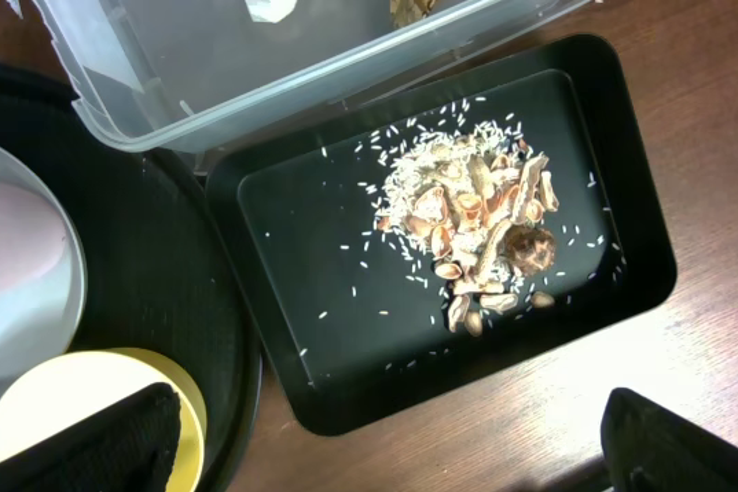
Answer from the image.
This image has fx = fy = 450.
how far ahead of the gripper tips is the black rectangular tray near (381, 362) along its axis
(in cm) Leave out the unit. 18.5
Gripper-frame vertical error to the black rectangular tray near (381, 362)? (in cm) down by 13.7
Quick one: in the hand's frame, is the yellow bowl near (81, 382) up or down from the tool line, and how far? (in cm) down by 10.9
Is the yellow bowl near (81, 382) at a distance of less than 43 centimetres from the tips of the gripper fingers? yep
